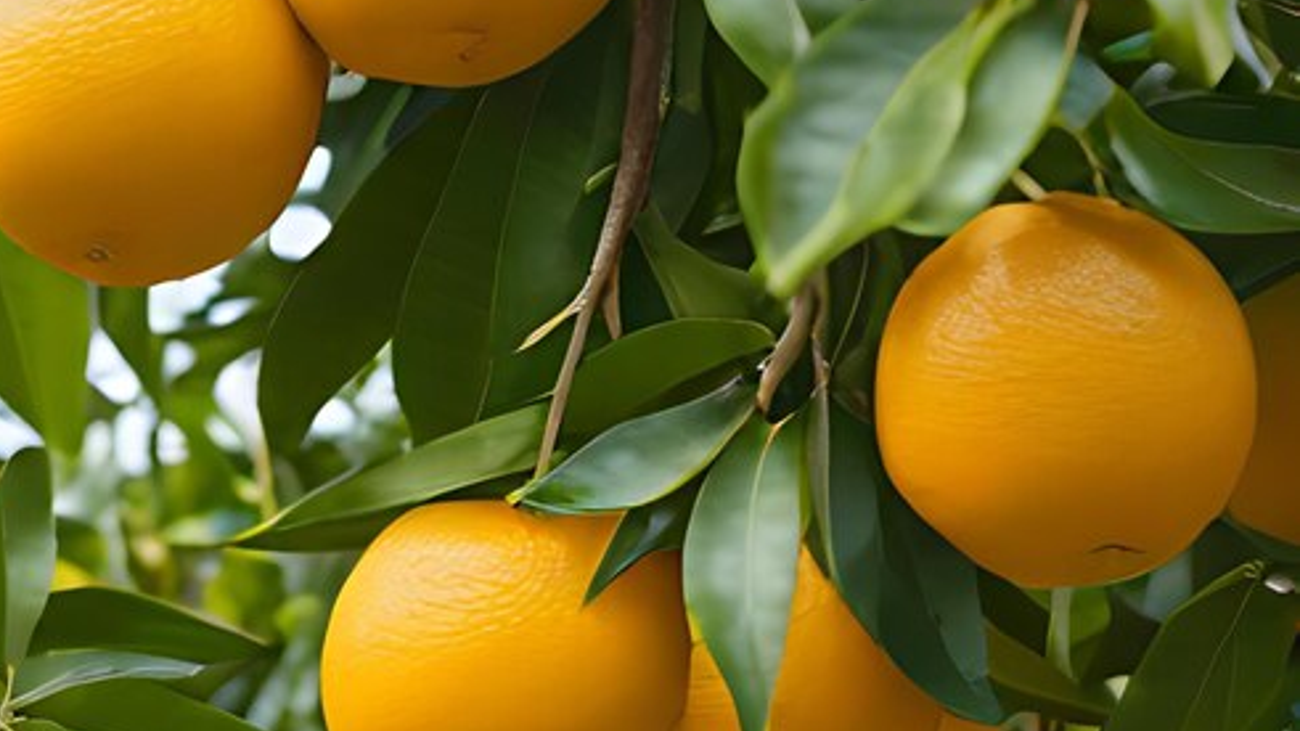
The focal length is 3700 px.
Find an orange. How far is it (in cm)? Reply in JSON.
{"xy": [1065, 390], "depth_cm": 69.2}
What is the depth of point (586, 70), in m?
0.821
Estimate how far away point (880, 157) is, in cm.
61.1
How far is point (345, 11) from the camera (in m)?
0.734
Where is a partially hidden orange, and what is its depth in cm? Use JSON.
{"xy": [131, 94], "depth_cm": 72.8}
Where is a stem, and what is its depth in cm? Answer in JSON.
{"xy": [626, 178], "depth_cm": 77.5}
